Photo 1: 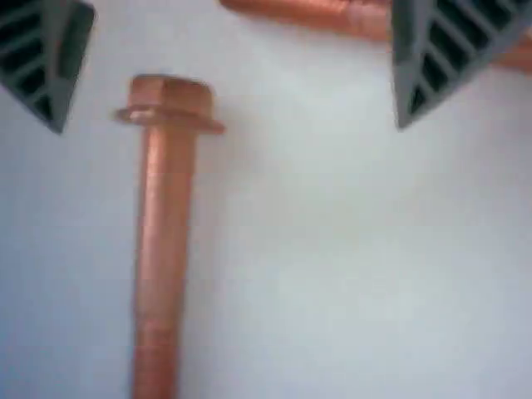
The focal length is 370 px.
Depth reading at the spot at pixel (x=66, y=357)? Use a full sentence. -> From where the picture was taken, the spot at pixel (x=66, y=357) is about 17.8 cm away.
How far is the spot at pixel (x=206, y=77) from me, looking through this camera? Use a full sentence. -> The spot at pixel (x=206, y=77) lies at roughly 17.3 cm from the camera.
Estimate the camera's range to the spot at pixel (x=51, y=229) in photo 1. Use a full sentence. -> Seen from the camera, the spot at pixel (x=51, y=229) in photo 1 lies at a depth of 17.5 cm.
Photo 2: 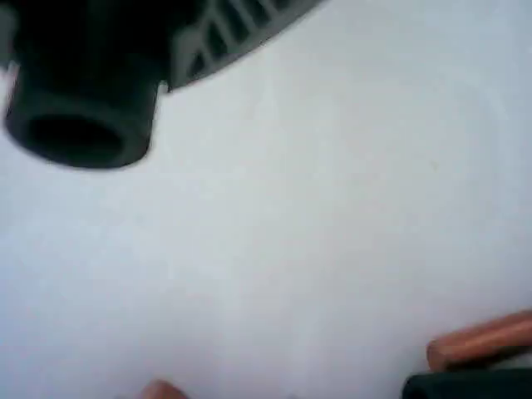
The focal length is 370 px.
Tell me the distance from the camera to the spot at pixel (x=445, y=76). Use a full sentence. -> Measured from the camera, the spot at pixel (x=445, y=76) is 17.7 cm away.
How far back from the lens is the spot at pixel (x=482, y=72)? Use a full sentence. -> The camera sees the spot at pixel (x=482, y=72) at a depth of 17.6 cm.
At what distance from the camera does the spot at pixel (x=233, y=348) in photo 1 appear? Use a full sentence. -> The spot at pixel (x=233, y=348) in photo 1 lies at roughly 18.0 cm from the camera.
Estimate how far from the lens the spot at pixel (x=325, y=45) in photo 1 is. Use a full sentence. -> Seen from the camera, the spot at pixel (x=325, y=45) in photo 1 lies at a depth of 17.4 cm.
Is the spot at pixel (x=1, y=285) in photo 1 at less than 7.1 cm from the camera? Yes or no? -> No
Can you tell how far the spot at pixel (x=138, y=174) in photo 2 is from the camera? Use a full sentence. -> The distance from the camera to the spot at pixel (x=138, y=174) in photo 2 comes out to 19.9 cm.
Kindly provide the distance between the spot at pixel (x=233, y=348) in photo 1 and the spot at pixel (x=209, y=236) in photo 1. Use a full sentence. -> As the crow flies, the spot at pixel (x=233, y=348) in photo 1 to the spot at pixel (x=209, y=236) in photo 1 is 5.5 cm.
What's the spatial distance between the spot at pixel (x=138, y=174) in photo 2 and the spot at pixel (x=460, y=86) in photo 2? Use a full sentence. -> The distance separating the spot at pixel (x=138, y=174) in photo 2 and the spot at pixel (x=460, y=86) in photo 2 is roughly 16.6 cm.
